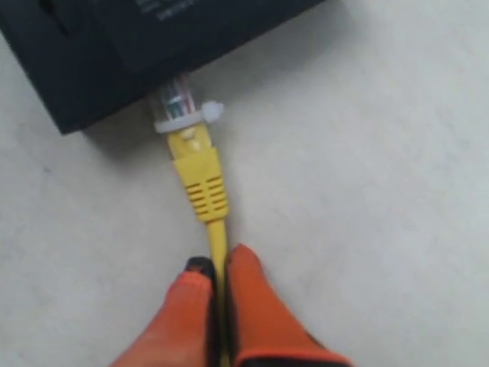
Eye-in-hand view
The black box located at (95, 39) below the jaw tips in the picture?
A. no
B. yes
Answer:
A. no
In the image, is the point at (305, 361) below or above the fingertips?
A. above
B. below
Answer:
B. below
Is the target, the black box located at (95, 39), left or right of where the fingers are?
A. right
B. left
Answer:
B. left
